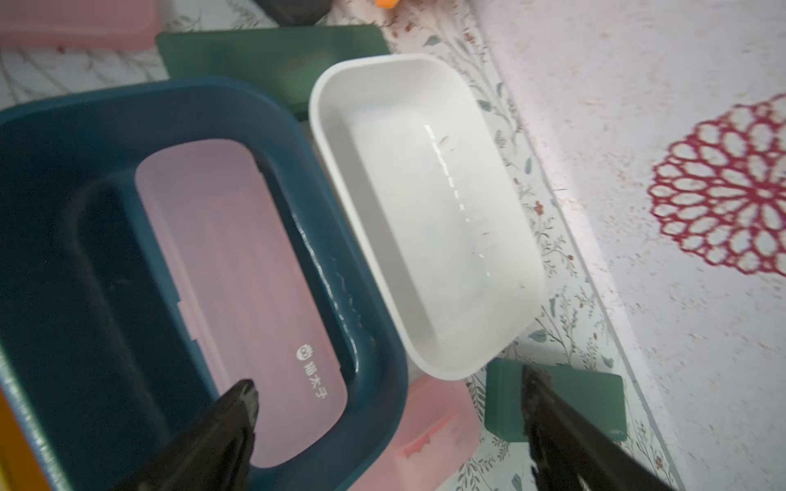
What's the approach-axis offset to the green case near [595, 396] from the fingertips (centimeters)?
15.0 centimeters

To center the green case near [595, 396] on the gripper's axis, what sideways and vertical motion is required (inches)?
right: 9.4 inches, down: 8.1 inches

